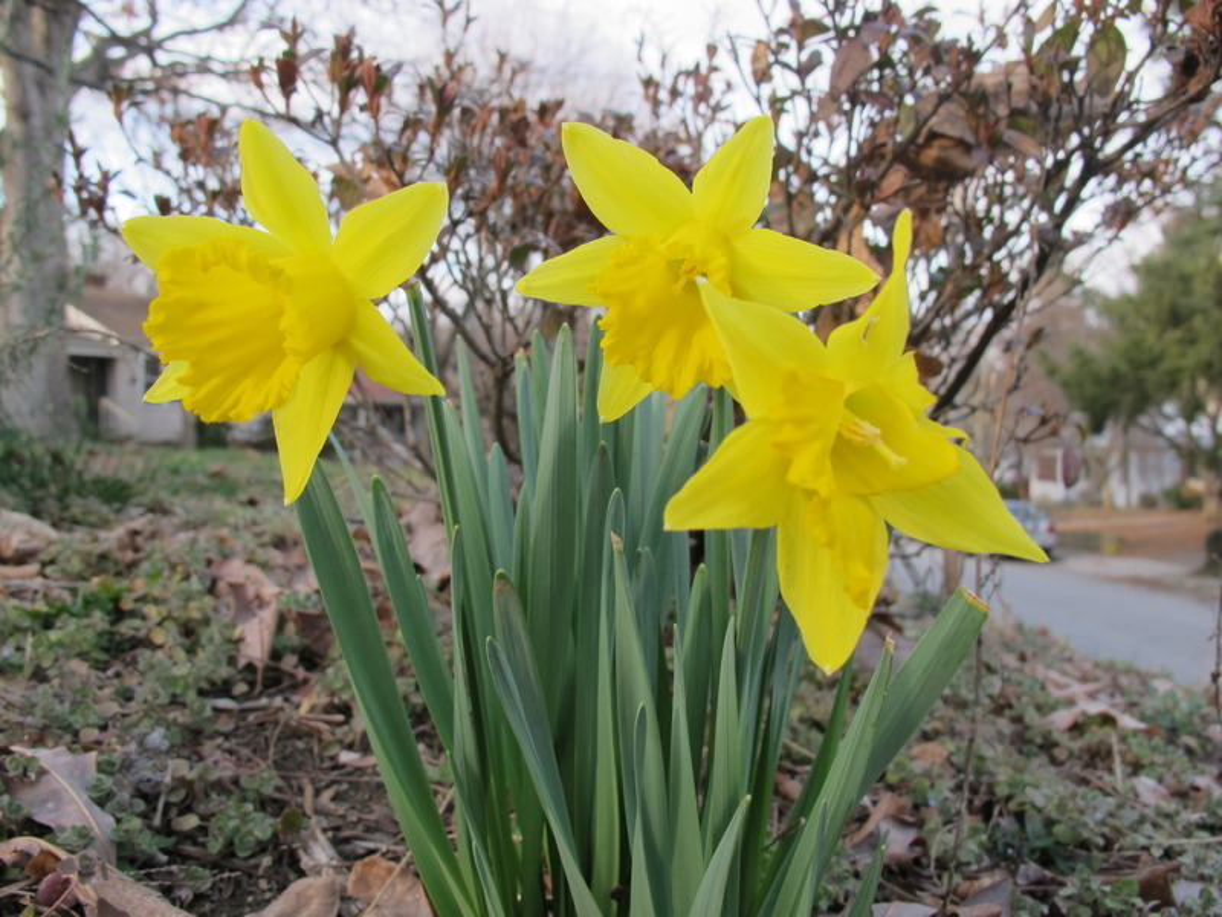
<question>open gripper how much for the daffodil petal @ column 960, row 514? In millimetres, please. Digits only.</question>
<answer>20</answer>
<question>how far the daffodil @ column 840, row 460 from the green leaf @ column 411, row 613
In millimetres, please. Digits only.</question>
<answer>126</answer>
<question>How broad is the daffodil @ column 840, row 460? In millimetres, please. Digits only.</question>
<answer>73</answer>
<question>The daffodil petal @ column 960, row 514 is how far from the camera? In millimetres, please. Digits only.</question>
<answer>276</answer>
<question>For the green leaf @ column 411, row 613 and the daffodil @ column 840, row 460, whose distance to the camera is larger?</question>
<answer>green leaf</answer>
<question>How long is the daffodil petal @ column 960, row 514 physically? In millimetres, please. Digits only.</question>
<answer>41</answer>
